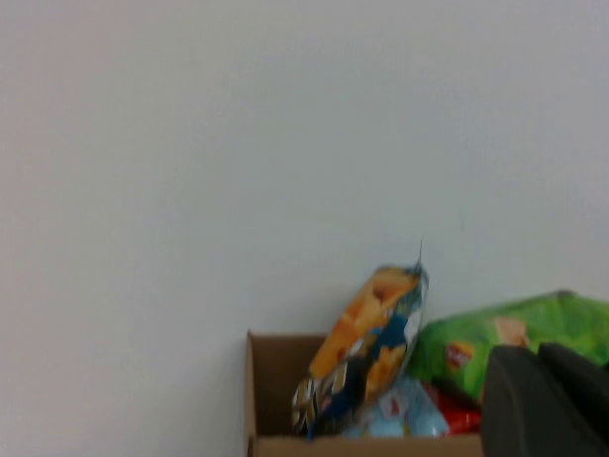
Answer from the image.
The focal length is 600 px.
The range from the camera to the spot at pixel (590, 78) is 553mm.
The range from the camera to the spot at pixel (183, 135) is 532mm.
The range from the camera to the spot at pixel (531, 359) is 102mm.
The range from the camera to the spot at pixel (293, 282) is 579mm.
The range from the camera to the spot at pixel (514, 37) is 533mm.
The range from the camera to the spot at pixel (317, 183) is 553mm.
